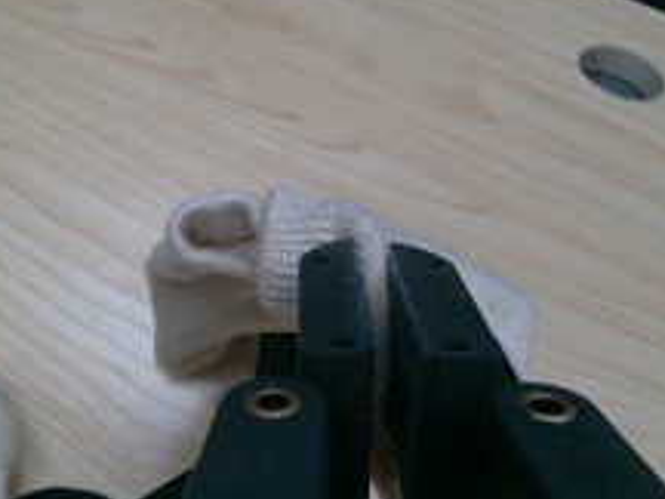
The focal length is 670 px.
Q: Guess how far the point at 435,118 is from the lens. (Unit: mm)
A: Approx. 335 mm
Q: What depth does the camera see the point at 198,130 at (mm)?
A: Approx. 305 mm
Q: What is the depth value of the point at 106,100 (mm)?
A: Approx. 309 mm
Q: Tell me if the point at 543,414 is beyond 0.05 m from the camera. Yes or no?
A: Yes
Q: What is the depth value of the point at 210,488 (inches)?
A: Approx. 2.3 in
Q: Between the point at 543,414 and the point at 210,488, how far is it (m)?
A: Approx. 0.037 m
